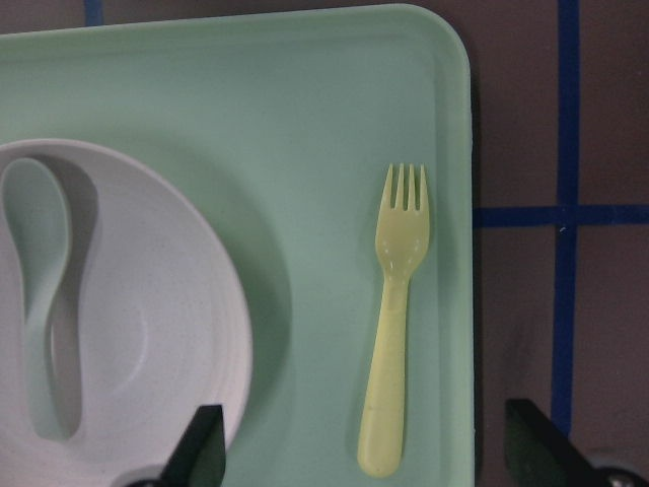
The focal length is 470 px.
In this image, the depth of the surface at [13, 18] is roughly 241 mm.
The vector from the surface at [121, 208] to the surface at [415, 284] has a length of 150 mm.
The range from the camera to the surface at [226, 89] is 233 mm.
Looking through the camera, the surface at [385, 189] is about 222 mm away.
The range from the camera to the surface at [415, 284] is 230 mm.
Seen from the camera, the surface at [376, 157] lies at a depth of 229 mm.
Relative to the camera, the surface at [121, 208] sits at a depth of 233 mm.
